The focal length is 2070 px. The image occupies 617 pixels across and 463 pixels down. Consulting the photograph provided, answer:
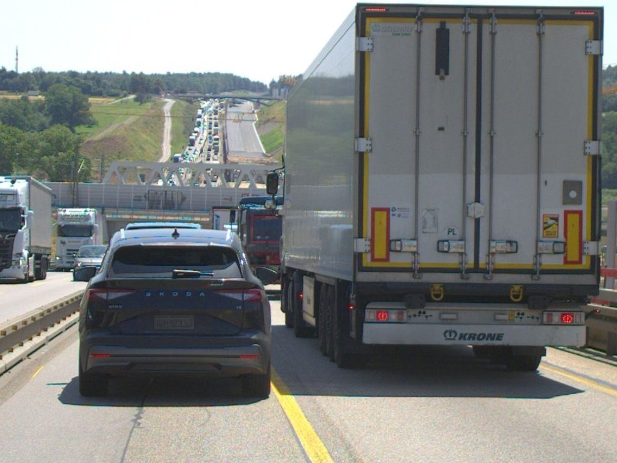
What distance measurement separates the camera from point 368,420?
57.1 ft

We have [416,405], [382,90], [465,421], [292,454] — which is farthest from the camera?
[382,90]

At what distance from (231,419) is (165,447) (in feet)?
7.86

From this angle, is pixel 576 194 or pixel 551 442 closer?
pixel 551 442

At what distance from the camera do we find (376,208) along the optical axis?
21067 millimetres

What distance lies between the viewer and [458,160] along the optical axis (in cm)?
2131

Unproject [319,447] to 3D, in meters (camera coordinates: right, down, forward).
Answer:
(0.08, 1.55, 14.99)

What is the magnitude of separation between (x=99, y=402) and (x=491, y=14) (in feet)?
19.0

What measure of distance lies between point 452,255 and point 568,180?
4.66ft

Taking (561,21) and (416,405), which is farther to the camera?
(561,21)

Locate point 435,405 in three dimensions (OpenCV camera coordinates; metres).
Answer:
(1.16, 1.59, 18.97)

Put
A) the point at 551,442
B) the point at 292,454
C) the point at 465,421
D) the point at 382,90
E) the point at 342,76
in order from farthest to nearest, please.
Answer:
the point at 342,76 → the point at 382,90 → the point at 465,421 → the point at 551,442 → the point at 292,454

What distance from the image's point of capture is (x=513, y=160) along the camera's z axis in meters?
21.3

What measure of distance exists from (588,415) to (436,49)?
465 cm

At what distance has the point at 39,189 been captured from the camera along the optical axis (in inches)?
3049

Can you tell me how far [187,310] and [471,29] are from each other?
486cm

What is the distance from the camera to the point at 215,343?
1835 cm

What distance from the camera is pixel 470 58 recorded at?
21.3 m

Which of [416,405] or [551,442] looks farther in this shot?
[416,405]

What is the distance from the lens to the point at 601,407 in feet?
62.8

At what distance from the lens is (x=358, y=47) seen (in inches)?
947

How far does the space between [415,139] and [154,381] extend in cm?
435

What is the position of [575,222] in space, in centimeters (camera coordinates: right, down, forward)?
(275, -9, 2141)
